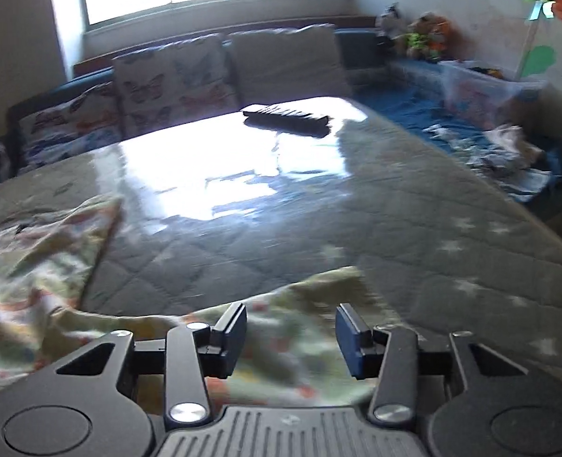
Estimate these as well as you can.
the point at 489,153 range from camera (cm) = 96.2
depth at the point at 497,175 (cm) = 90.8
the point at 273,8 to the point at 306,205 dist (cm) = 252.2
the point at 79,303 camera distance (cm) = 24.8
Euclidean distance the point at 79,303 to the point at 497,175 (cm) = 107.9
the point at 306,205 vs the point at 125,83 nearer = point at 306,205
depth at the point at 273,8 (cm) = 225.6
